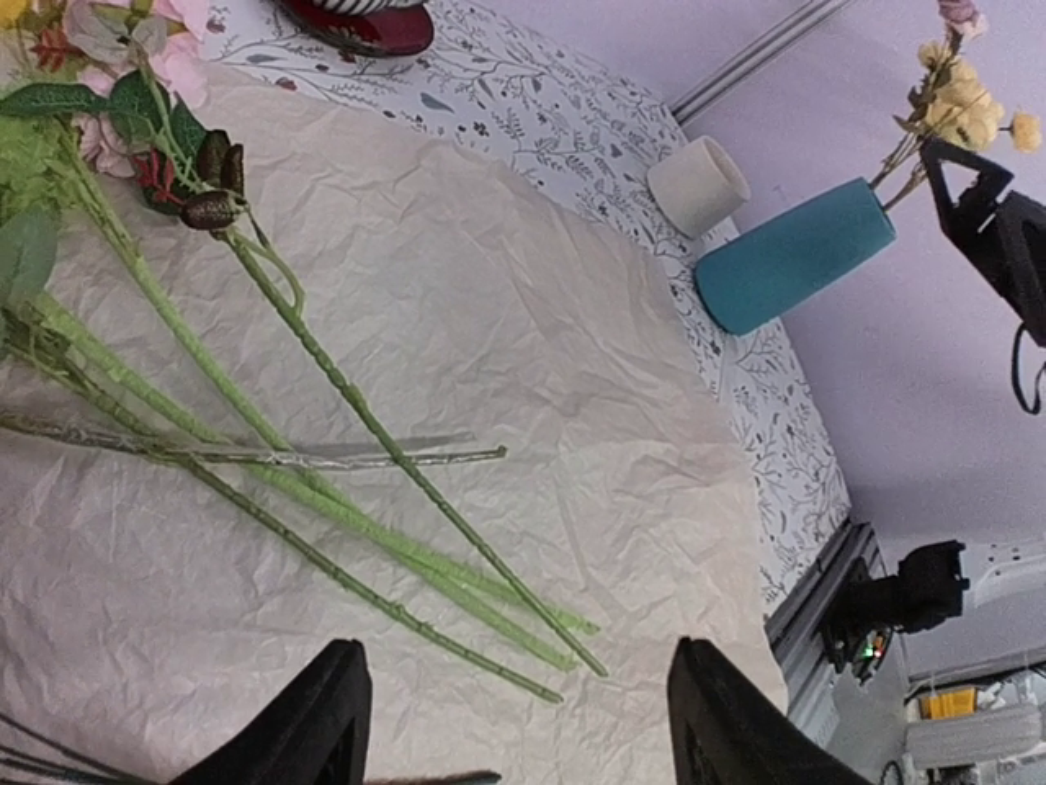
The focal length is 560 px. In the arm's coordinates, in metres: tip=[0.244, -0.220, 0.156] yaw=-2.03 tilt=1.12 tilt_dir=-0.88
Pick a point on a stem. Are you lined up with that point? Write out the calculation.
Stem: pixel (306, 339)
Where the gripper would land if lowered straight down: (286, 657)
Gap right in the picture ≈ -0.019 m (as if seen from straight overhead; perspective puts the point's pixel right of the landing spot)
Gap up in the picture ≈ 0.129 m
Picture right, in the arm's axes = (cos(yaw), sin(yaw)) = (cos(-2.03), sin(-2.03)) = (-0.443, -0.896)
Picture up, in the arm's axes = (-sin(yaw), cos(yaw)) = (0.896, -0.443)
Move = gap right × picture right + gap up × picture up = -0.019 × (-0.443, -0.896) + 0.129 × (0.896, -0.443) = (0.124, -0.040) m
Target = tip + move = (0.244, -0.220) + (0.124, -0.040) = (0.368, -0.260) m
Length of the move = √(0.124² + (-0.040)²) = 0.130 m
Lined up (within 0.02 m)? 0.130 ≥ 0.02, so no
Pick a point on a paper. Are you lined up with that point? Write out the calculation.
Paper: pixel (507, 319)
Where the gripper would land if lowered straight down: (286, 657)
Gap right in the picture ≈ 0.108 m
Gap up in the picture ≈ 0.211 m
Picture right, in the arm's axes = (cos(yaw), sin(yaw)) = (cos(-2.03), sin(-2.03)) = (-0.443, -0.896)
Picture up, in the arm's axes = (-sin(yaw), cos(yaw)) = (0.896, -0.443)
Move = gap right × picture right + gap up × picture up = 0.108 × (-0.443, -0.896) + 0.211 × (0.896, -0.443) = (0.141, -0.190) m
Target = tip + move = (0.244, -0.220) + (0.141, -0.190) = (0.385, -0.410) m
Length of the move = √(0.141² + (-0.190)²) = 0.237 m
Lined up (within 0.02 m)? 0.237 ≥ 0.02, so no
